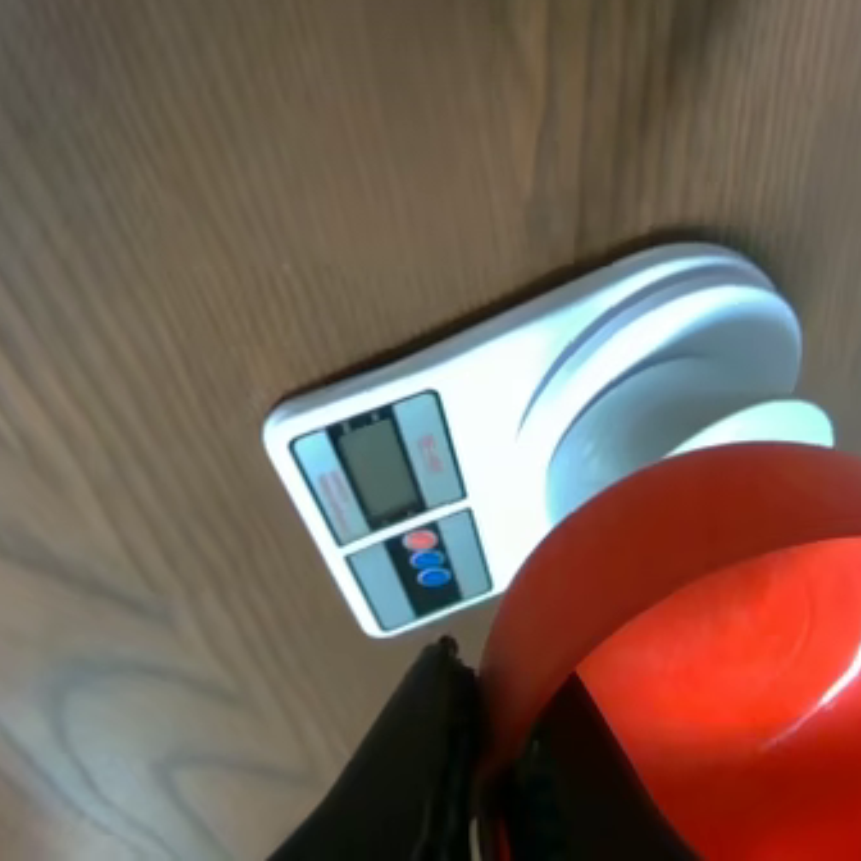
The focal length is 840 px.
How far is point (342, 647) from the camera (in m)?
0.403
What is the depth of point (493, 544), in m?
0.369
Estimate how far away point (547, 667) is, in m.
0.078
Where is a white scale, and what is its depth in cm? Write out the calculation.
Location: (442, 454)
Endpoints: (310, 532), (799, 326)
Size in pixels = √((799 - 310)² + (532 - 326)²) = 531 px
Physical size ≈ 21.4 cm
Distance = focal length × physical size / size in pixels = 840 × 21.4 / 531 = 33.9 cm
